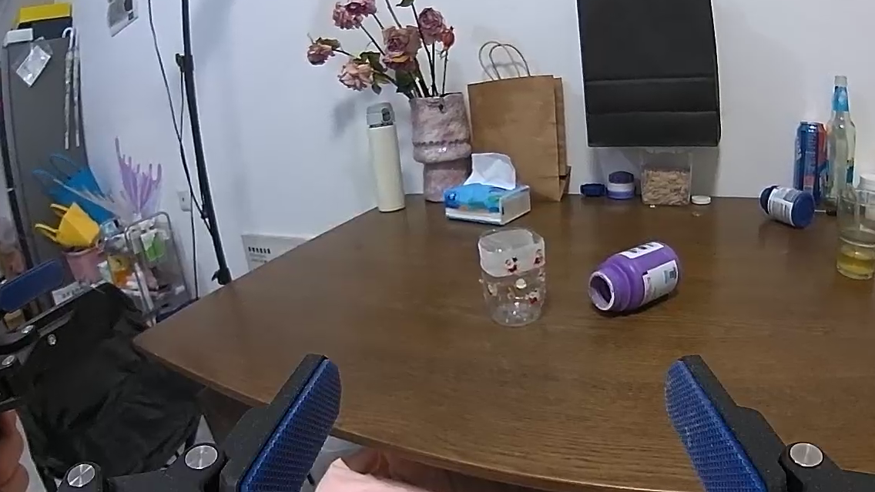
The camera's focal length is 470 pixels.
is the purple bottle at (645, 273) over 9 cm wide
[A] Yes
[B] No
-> [B]
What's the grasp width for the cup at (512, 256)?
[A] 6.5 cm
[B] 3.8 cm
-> [A]
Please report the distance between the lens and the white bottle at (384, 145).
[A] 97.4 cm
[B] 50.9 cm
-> [A]
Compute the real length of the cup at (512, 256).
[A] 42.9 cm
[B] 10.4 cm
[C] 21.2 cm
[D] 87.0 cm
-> [B]
